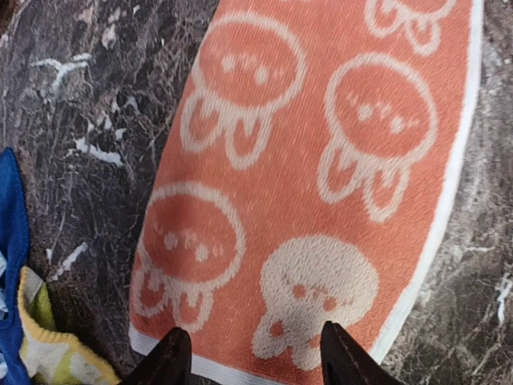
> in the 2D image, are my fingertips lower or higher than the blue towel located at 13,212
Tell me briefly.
In the 2D image, the fingertips appear lower than the blue towel located at 13,212.
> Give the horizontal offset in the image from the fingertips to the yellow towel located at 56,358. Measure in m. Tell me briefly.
Should be 0.142 metres left.
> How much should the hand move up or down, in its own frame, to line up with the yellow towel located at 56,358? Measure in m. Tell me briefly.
Move the gripper 0.078 metres down.
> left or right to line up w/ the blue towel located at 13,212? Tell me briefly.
Looks like left.
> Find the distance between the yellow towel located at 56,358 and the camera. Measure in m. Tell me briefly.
It's about 0.139 metres away.
